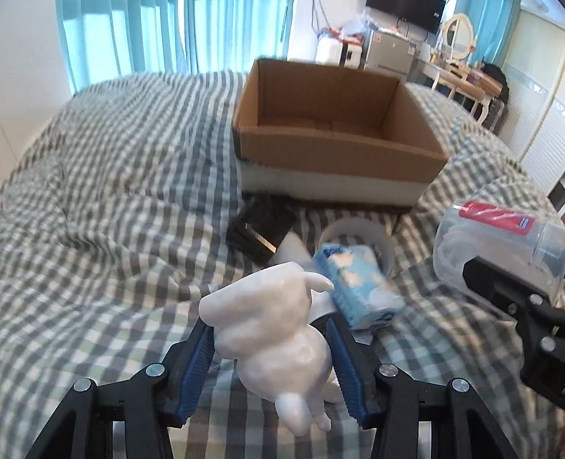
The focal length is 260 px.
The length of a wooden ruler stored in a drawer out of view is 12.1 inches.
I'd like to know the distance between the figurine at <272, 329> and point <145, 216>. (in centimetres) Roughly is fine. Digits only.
21

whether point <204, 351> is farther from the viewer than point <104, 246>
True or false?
False.

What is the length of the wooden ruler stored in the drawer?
The wooden ruler is 12.1 inches long.

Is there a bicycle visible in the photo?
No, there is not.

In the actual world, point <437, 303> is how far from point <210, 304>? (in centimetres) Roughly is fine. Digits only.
18

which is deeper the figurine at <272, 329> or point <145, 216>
point <145, 216>

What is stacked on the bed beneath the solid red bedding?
The bedding is checkered, not solid red.

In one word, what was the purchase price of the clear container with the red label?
Unknown

